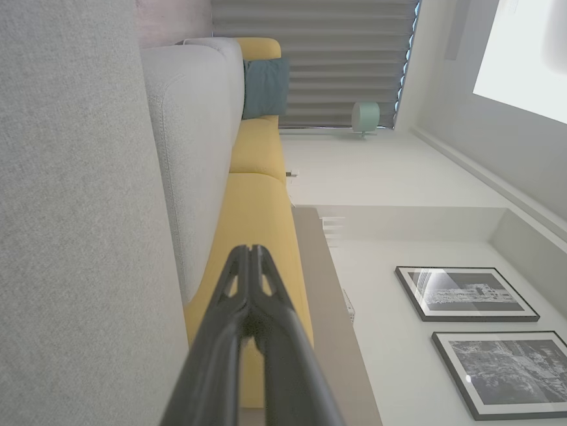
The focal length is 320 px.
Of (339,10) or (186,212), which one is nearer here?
(186,212)

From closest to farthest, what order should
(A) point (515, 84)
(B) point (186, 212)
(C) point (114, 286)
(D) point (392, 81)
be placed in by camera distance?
(C) point (114, 286)
(B) point (186, 212)
(A) point (515, 84)
(D) point (392, 81)

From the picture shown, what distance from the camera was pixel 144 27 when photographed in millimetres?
1315

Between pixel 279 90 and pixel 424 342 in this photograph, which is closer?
pixel 424 342

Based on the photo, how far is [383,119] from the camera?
393.3 cm

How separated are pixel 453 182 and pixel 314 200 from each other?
121.0 cm

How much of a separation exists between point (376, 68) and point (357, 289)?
2.75 metres

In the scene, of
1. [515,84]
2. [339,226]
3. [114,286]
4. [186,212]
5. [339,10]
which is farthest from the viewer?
[339,10]

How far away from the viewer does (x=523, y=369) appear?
143.7 centimetres

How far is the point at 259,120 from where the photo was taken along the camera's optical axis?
2.77 metres

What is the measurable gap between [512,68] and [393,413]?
264.8 centimetres

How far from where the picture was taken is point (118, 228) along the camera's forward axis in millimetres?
265

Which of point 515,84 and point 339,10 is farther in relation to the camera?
point 339,10

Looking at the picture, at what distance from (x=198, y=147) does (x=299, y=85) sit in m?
3.17

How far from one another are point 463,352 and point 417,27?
3.26 metres

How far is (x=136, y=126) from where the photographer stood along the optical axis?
32.1cm

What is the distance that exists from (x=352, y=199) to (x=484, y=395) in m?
1.30

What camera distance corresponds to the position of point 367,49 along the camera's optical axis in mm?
3536

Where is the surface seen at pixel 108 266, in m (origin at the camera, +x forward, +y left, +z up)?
(0.247, 0.145, -0.044)

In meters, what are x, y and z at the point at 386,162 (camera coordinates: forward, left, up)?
(2.962, -0.906, 0.445)

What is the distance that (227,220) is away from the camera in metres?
1.29

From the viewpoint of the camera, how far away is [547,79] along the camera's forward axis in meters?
2.29

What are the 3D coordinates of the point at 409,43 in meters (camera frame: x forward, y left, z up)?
(3.552, -1.325, 1.789)
